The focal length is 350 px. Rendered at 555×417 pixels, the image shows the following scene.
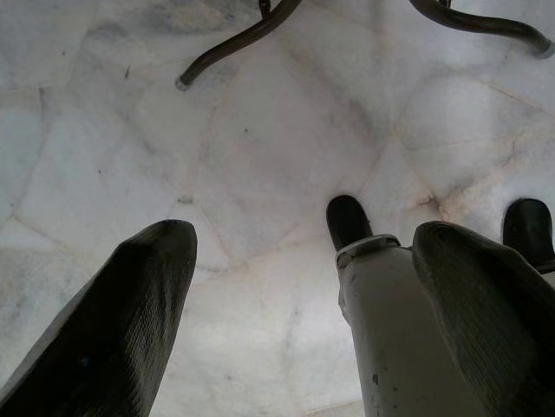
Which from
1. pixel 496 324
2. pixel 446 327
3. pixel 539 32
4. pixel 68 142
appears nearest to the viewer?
pixel 496 324

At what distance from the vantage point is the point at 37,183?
71.2cm

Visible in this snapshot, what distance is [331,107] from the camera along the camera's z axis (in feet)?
2.040

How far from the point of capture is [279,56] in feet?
2.056

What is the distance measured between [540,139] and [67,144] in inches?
34.08

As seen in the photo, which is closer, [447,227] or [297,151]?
[447,227]

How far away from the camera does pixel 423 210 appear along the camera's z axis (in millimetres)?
614

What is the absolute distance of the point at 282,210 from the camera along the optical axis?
64.3cm

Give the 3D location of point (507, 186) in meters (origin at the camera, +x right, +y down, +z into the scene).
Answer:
(0.385, -0.036, 0.595)

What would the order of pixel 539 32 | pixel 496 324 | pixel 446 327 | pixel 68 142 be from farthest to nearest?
pixel 68 142, pixel 539 32, pixel 446 327, pixel 496 324

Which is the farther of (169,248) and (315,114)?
(315,114)

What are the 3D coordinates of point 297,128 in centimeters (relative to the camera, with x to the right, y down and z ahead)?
(3.0, -14.1, 63.0)

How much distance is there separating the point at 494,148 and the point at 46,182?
2.771ft

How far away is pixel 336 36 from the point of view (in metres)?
0.615

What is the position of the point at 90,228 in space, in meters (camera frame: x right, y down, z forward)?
(-0.375, 0.041, 0.696)

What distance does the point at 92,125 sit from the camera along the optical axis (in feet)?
2.257

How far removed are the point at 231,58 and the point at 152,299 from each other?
0.641m

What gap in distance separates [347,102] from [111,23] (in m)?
0.478

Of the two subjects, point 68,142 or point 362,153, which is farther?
point 68,142

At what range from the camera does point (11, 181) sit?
2.363 ft

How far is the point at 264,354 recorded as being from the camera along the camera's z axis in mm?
666

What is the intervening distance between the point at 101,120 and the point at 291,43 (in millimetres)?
392

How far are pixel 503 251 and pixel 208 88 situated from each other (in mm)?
641
